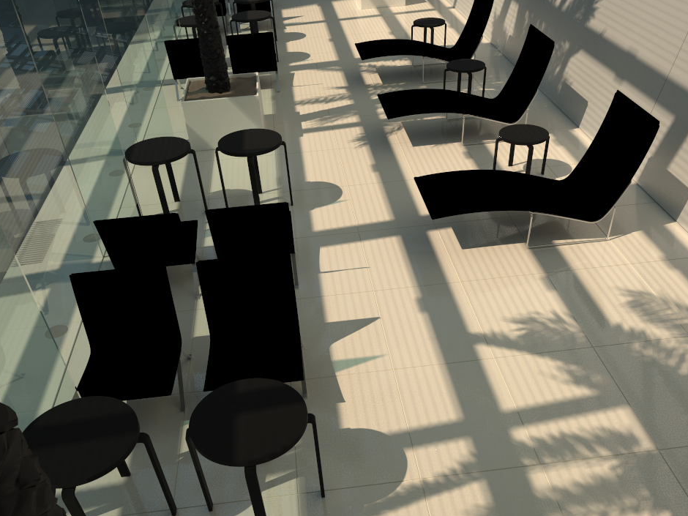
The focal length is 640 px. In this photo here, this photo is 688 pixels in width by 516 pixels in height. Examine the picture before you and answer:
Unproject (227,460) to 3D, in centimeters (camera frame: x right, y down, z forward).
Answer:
(-63, 107, 329)

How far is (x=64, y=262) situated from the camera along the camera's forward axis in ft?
18.6

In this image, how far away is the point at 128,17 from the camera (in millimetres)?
8437

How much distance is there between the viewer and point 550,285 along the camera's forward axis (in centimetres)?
591

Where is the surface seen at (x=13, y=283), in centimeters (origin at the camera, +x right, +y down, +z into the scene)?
(-185, 15, 365)

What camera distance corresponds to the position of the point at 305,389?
482cm

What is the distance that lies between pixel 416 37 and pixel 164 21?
4.79 metres

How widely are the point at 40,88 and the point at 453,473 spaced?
4.71 m

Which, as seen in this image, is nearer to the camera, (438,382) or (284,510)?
(284,510)

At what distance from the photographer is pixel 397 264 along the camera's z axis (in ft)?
20.9

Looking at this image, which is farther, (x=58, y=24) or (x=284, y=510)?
(x=58, y=24)

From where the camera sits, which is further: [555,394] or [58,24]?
[58,24]

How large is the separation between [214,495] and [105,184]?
3.57 m

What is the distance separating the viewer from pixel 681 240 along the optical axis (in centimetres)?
645

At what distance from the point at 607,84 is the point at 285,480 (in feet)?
22.3

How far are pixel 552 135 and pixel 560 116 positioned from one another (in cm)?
69

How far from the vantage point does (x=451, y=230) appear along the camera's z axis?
6.88 meters

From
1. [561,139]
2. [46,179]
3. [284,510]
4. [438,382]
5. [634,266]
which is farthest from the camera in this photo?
[561,139]

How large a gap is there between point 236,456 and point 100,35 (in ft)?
21.1

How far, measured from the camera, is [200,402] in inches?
146

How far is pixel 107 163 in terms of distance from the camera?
632cm

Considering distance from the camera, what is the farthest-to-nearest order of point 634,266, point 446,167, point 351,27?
point 351,27 → point 446,167 → point 634,266

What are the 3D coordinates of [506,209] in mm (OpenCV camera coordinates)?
(1542, -442, 6227)
